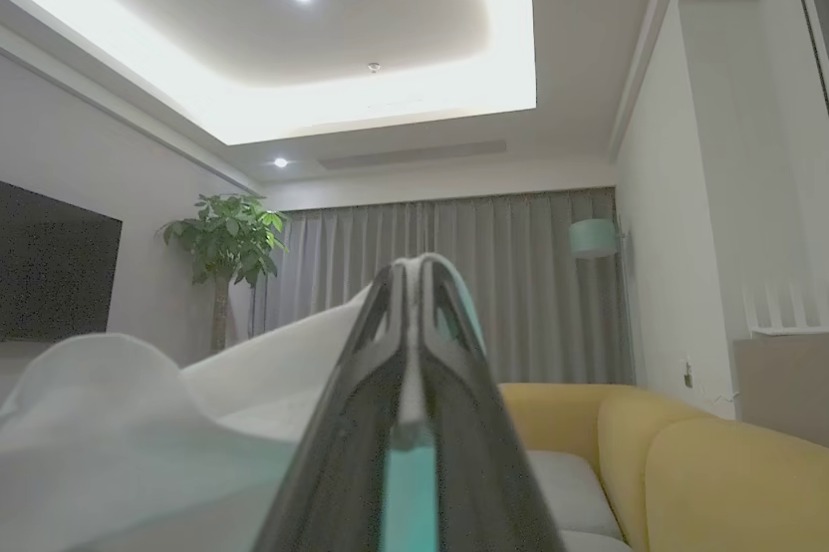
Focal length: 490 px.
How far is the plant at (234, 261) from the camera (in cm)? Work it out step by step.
Physical span ~ 68.1 cm
Opposite edges: (192, 281), (280, 241)
Span in the image = sqrt((280 - 192)**2 + (281 - 241)**2) = 97 px
Depth = focal length * physical span / span in the image = 490 * 68.1 / 97 = 344.0 cm
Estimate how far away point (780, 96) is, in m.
1.647
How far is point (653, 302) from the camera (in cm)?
254.2
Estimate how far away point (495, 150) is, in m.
3.704
